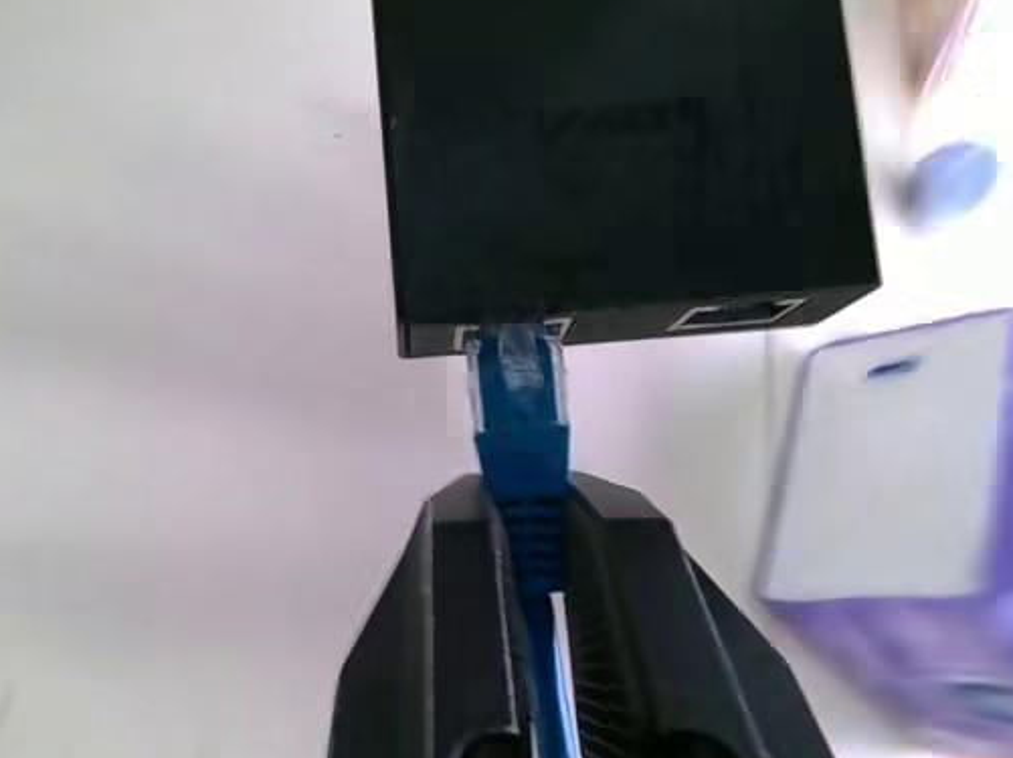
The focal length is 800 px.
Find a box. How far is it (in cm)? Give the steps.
Location: (615, 150)
Edge pixels: (385, 164), (857, 129)
Span in pixels = sqrt((857 - 385)^2 + (164 - 129)^2) = 473 px
True span ≈ 5.1 cm
Depth = focal length * true span / span in pixels = 800 * 5.1 / 473 = 8.6 cm
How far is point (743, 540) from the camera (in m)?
0.230
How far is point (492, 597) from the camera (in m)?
0.070
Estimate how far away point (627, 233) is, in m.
0.085
